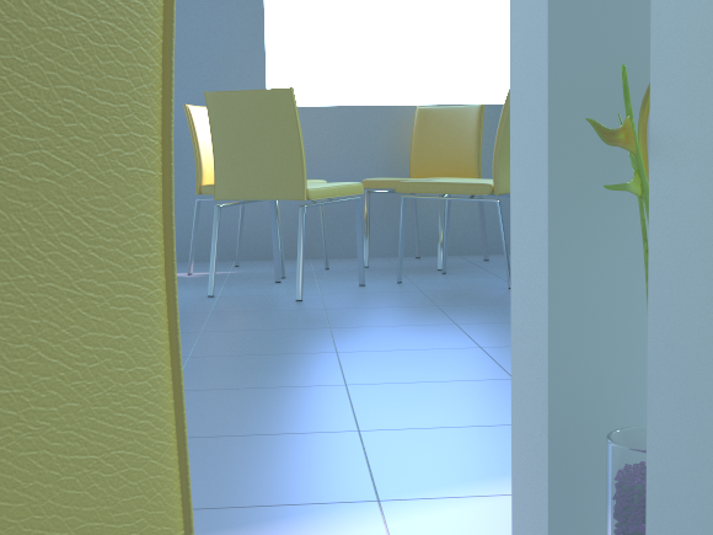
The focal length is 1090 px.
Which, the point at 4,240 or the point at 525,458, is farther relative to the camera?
the point at 525,458

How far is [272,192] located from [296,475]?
212 cm

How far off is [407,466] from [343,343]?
113cm

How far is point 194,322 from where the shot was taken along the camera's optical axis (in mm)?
3175

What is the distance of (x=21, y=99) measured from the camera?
281 mm

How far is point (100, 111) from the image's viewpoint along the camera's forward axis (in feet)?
0.99

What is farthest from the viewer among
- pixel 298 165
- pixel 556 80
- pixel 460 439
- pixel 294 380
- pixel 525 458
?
pixel 298 165

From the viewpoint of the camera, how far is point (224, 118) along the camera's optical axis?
3674mm

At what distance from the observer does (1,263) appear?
28cm

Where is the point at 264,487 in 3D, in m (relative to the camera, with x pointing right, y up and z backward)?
(-0.13, -0.31, -1.55)

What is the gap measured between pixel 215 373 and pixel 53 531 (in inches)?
83.8

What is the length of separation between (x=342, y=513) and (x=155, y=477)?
3.73ft

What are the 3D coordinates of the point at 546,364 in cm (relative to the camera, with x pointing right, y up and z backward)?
(14, -7, -79)

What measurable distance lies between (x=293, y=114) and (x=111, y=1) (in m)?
3.30

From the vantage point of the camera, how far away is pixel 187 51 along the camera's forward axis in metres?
5.01

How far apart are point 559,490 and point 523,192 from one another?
23cm

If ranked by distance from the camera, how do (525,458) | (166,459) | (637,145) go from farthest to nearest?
(525,458)
(637,145)
(166,459)

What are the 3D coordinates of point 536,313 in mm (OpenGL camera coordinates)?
(135, -34, -815)

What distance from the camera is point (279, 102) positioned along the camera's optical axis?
11.7 ft

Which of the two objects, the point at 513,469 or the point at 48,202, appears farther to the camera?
the point at 513,469

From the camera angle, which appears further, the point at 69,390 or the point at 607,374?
the point at 607,374

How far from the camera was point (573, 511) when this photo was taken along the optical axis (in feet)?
2.61

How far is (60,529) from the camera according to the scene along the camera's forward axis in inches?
11.7
